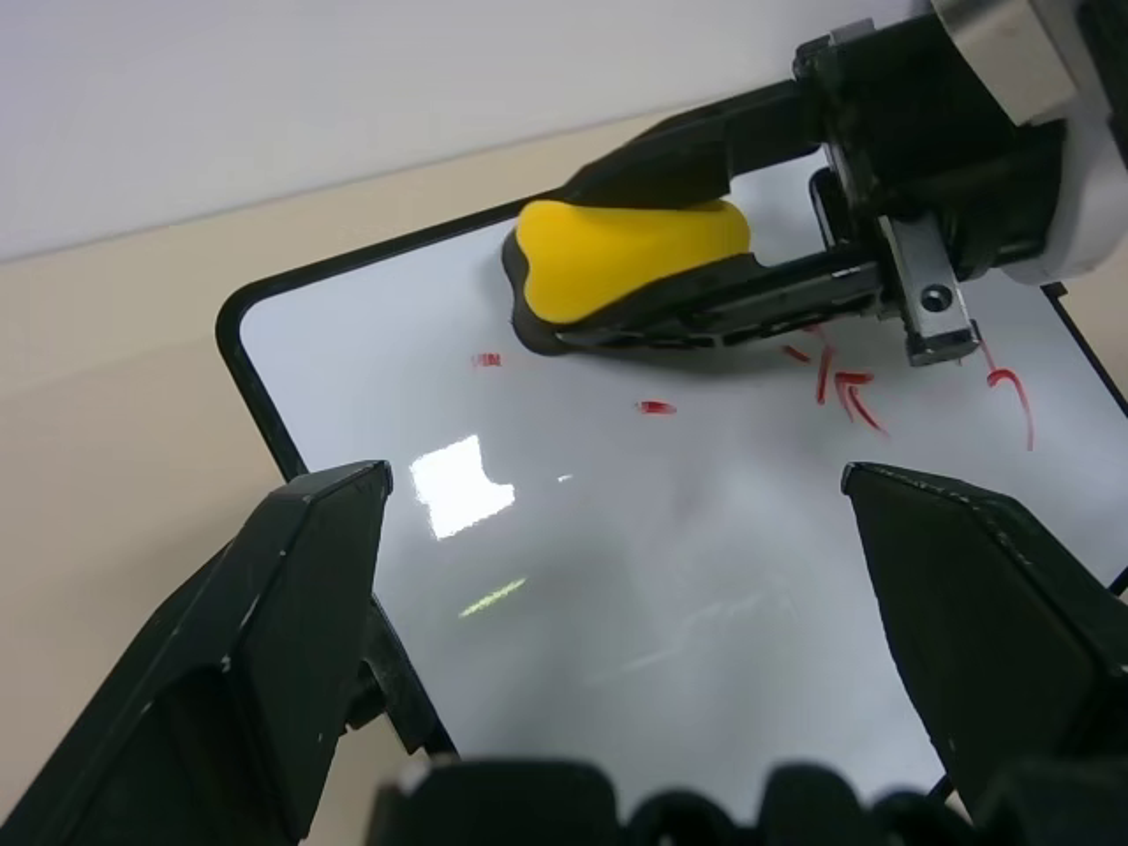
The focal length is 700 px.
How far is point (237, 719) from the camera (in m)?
0.06
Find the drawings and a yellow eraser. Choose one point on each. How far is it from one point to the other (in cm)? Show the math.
Drawings: at (845, 378), depth ≈ 19.2 cm
Yellow eraser: at (653, 247), depth ≈ 16.3 cm
Gap across the image ≈ 6.4 cm
Depth gap = 19.2 − 16.3 = 2.9 cm
Distance = √(gap across the image² + depth gap²) = √(6.4² + 2.9²) = 7.0 cm
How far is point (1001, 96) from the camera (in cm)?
12.3
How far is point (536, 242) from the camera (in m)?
0.16
